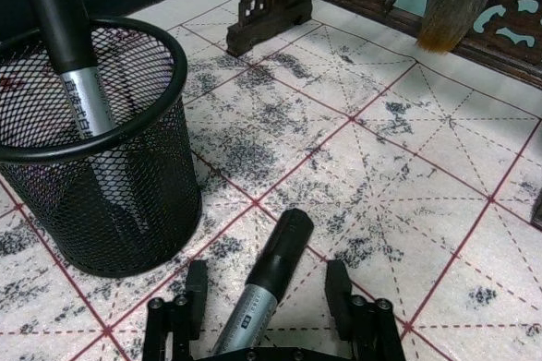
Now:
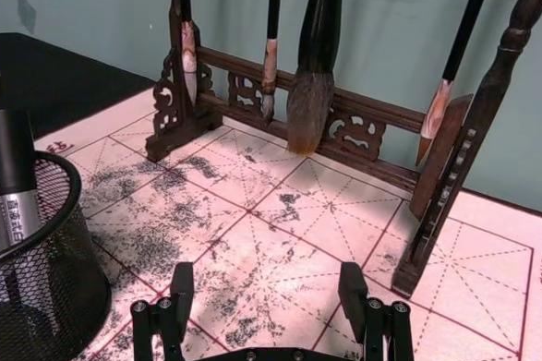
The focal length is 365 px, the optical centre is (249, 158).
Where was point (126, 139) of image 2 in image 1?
[202, 30]
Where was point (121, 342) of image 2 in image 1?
[217, 249]
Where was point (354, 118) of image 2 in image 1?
[522, 3]
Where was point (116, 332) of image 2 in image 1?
[211, 239]
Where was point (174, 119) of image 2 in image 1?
[261, 6]
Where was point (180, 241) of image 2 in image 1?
[274, 146]
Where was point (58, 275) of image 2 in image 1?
[160, 170]
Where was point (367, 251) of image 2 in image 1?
[498, 176]
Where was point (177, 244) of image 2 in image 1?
[271, 149]
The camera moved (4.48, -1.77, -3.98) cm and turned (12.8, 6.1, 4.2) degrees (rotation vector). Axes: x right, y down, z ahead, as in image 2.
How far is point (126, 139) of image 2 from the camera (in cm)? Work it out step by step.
Same point in image 1: (202, 30)
Lens distortion: small
With the camera's turn undone = (202, 30) rotated by (-12.8, -6.1, -4.2) degrees = (159, 120)
Shift in x = 159 − 126 = 33 px
Pixels from centre = 159 − 249 = -90 px
Depth = (focal length × move right − pixels from centre × move ahead) ÷ shift = (365 × 4.48 − (-90) × (-3.98)) ÷ 33 = (1635.2 − 358.2) ÷ 33 = 1277 ÷ 33 = 38.7 cm
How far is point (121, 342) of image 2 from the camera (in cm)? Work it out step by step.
Same point in image 1: (217, 249)
Lens distortion: small
With the camera's turn undone = (217, 249) rotated by (-12.8, -6.1, -4.2) degrees = (183, 348)
Shift in x = 183 − 121 = 62 px
Pixels from centre = 183 − 249 = -66 px
Depth = (focal length × move right − pixels from centre × move ahead) ÷ shift = (365 × 4.48 − (-66) × (-3.98)) ÷ 62 = (1635.2 − 262.68) ÷ 62 = 1372.52 ÷ 62 = 22.1 cm
